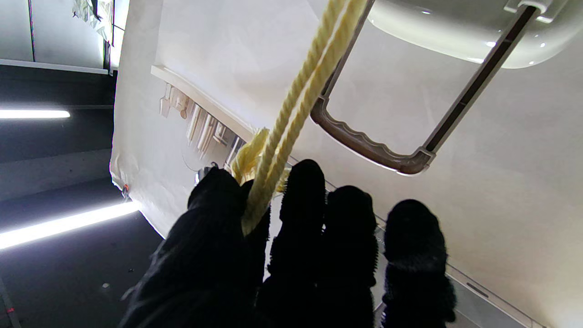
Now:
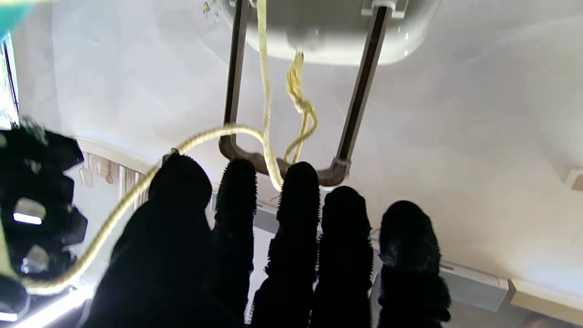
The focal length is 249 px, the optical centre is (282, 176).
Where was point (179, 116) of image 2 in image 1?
[261, 72]
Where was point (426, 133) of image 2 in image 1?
[512, 154]
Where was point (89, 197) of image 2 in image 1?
[162, 126]
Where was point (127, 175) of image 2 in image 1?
[200, 114]
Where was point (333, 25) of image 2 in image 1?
[467, 15]
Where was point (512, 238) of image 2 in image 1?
[565, 289]
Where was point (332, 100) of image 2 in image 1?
[420, 94]
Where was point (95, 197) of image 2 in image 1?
[167, 127]
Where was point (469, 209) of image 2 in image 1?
[529, 244]
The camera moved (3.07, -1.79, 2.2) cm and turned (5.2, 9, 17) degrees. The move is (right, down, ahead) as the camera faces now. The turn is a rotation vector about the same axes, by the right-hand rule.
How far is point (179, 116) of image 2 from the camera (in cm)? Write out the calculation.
In image 1: (261, 72)
Lens distortion: small
Corrected for the turn = (261, 72) rotated by (-5.2, -9, -17) degrees = (196, 111)
Parallax in x = 196 - 179 = 17 px
Pixels from centre = 196 - 282 = -86 px
Depth = (focal length * move right - pixels from centre * move ahead) / parallax = (249 * 3.07 - (-86) * 2.2) / 17 = (764.43 - (-189.2)) / 17 = 953.63 / 17 = 56.1 cm
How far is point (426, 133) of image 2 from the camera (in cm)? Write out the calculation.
In image 1: (512, 154)
Lens distortion: small
Corrected for the turn = (512, 154) rotated by (-5.2, -9, -17) degrees = (435, 125)
Parallax in x = 435 - 426 = 9 px, too small to triangulate
Estimated depth ≈ 37.7 cm
